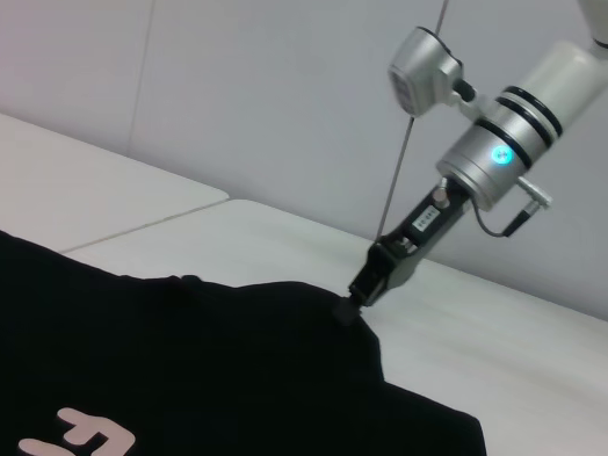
point [129, 420] observed depth (centimetres) ... 38.9
estimated depth of the pale wall at [232, 52] (centimetres) ... 85.2
point [124, 173] vs point [163, 361] closest ... point [163, 361]
